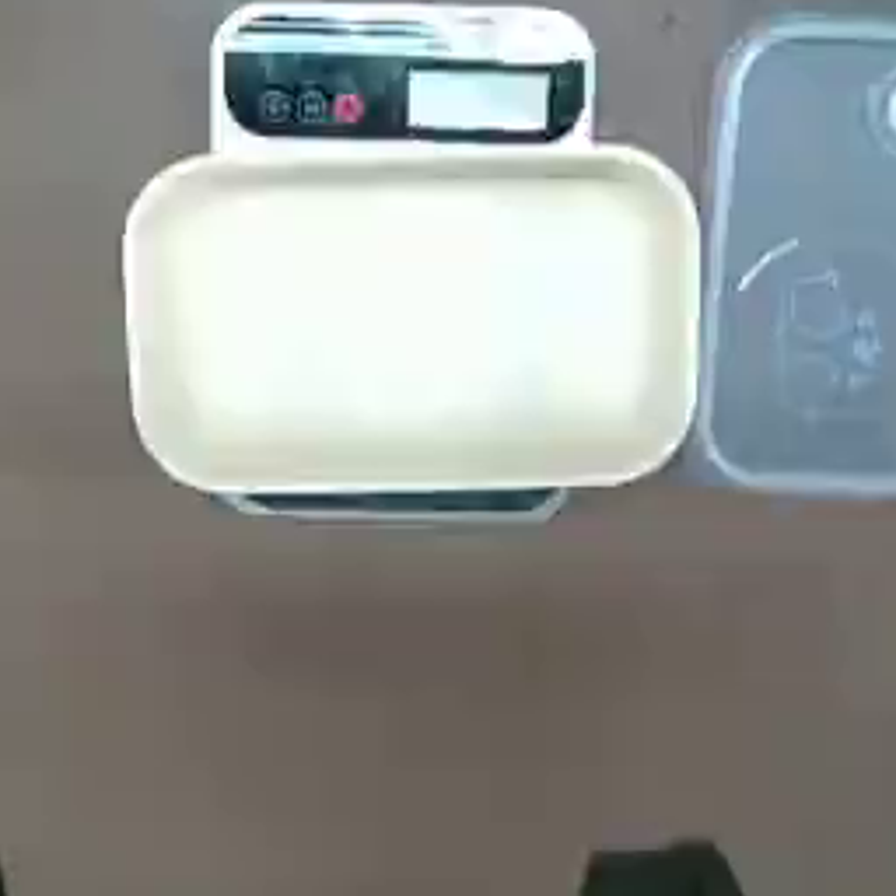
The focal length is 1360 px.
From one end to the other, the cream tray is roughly 0.199 m.
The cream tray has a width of 0.129 m.
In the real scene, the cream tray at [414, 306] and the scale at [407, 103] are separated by 0.080 m, point to point.
